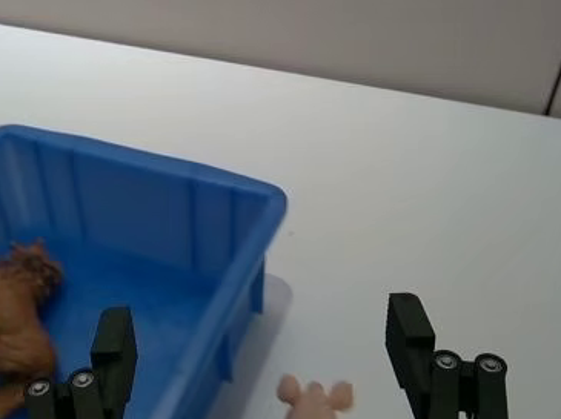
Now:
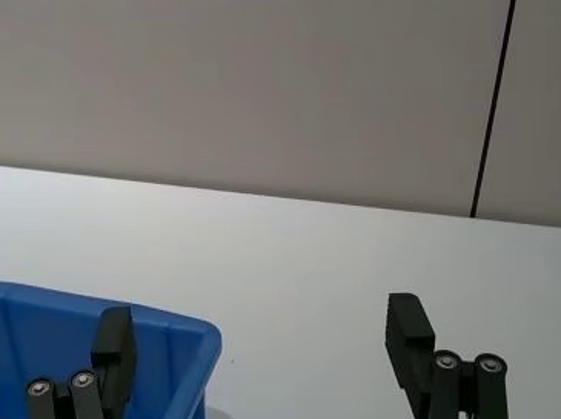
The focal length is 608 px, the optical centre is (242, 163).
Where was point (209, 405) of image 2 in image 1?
[269, 272]
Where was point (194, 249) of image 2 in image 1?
[255, 125]
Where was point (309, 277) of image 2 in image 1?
[371, 160]
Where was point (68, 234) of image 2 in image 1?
[129, 102]
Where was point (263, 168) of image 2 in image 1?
[330, 49]
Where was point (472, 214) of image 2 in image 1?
[547, 111]
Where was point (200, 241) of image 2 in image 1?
[261, 118]
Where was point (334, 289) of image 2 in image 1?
[396, 173]
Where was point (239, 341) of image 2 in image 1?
[297, 215]
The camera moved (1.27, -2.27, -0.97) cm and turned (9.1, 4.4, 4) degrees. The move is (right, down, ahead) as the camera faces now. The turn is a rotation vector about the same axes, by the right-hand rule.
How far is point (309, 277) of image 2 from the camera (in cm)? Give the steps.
Same point in image 1: (371, 160)
Lens distortion: small
Corrected for the turn = (371, 160) rotated by (-9.1, -4.4, -4) degrees = (327, 249)
Disparity in y = 249 − 277 = -28 px
Pixels from centre = 249 − 163 = 86 px
Depth = (focal length × move down − pixels from centre × move ahead) / disparity = (608 × (-2.27) − 86 × (-0.97)) / (-28) = (-1380.16 − (-83.42)) / (-28) = -1296.74 / (-28) = 46.3 cm
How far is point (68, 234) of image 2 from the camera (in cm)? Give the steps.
Same point in image 1: (129, 102)
Lens distortion: small
Corrected for the turn = (129, 102) rotated by (-9.1, -4.4, -4) degrees = (79, 208)
Disparity in y = 208 − 234 = -26 px
Pixels from centre = 208 − 163 = 45 px
Depth = (focal length × move down − pixels from centre × move ahead) / disparity = (608 × (-2.27) − 45 × (-0.97)) / (-26) = (-1380.16 − (-43.65)) / (-26) = -1336.51 / (-26) = 51.4 cm
